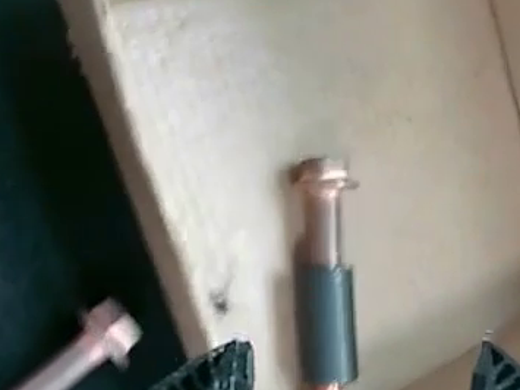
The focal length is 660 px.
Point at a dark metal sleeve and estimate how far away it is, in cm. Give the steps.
Location: (321, 286)
Endpoints: (323, 267), (329, 383)
Span in pixels = sqrt((329 - 323)^2 + (383 - 267)^2) = 116 px
True span ≈ 3.9 cm
Distance = focal length * true span / span in pixels = 660 * 3.9 / 116 = 22.2 cm
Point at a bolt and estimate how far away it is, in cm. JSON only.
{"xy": [110, 333], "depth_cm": 18.4}
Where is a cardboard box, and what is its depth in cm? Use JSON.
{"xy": [413, 44], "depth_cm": 25.5}
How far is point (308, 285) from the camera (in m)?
0.224
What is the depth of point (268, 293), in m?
0.222
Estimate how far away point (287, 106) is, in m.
0.226
